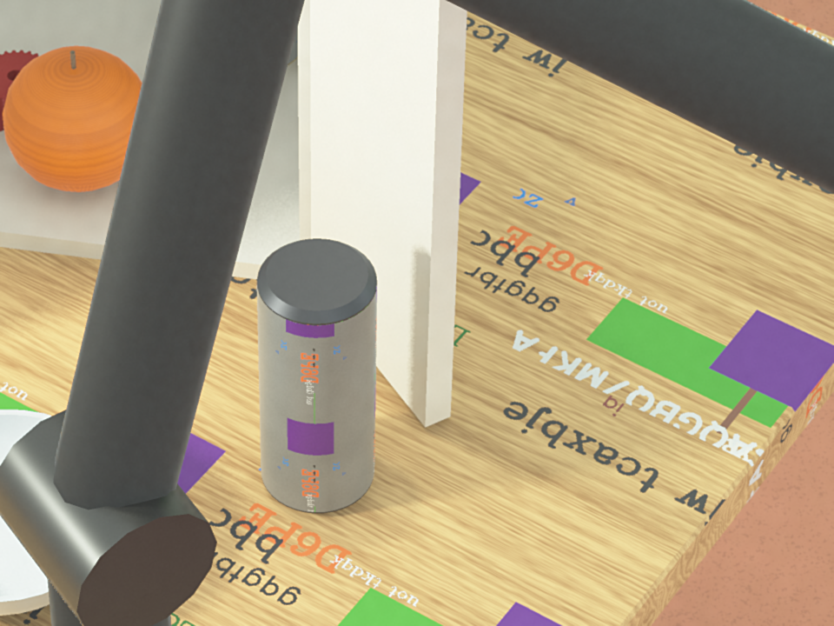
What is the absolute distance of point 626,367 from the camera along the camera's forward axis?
1564 mm

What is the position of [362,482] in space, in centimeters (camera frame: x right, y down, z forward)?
(-2.5, 7.9, 149.0)

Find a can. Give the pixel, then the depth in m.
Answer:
[317, 374], 1.422 m

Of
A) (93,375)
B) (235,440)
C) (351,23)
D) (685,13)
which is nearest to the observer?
(685,13)

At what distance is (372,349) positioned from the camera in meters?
1.435

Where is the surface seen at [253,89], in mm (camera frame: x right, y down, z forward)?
(-57, -77, 1114)

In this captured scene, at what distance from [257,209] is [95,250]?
0.084 metres

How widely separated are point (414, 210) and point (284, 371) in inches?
3.69

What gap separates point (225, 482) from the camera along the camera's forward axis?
1.507 meters

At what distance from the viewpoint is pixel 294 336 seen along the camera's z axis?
140.7 cm

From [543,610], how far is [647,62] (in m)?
0.402

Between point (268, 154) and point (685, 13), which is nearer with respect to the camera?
point (685, 13)

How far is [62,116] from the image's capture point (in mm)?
1577

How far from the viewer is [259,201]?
162.4 cm

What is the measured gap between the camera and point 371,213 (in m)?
1.492

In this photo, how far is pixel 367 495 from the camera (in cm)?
150.3

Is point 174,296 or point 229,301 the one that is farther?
point 229,301

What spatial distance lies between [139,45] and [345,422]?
339 millimetres
